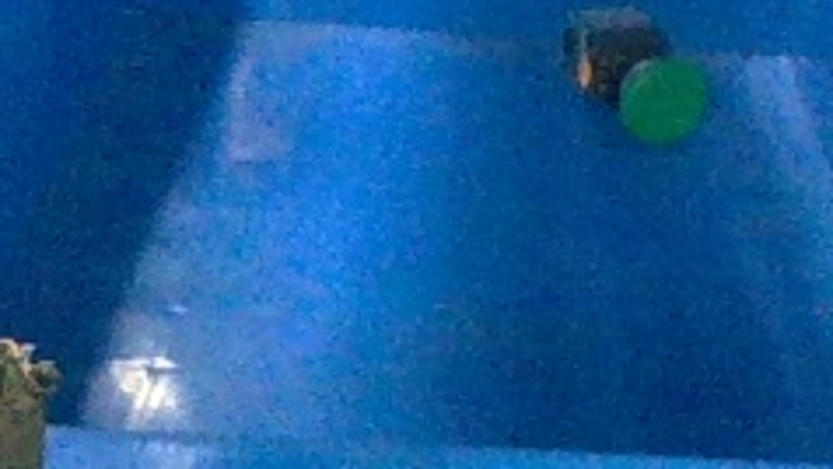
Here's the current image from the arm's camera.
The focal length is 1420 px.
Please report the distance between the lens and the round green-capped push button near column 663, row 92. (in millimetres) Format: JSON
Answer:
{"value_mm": 598}
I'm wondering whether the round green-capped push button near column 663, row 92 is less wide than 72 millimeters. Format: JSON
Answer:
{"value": true}
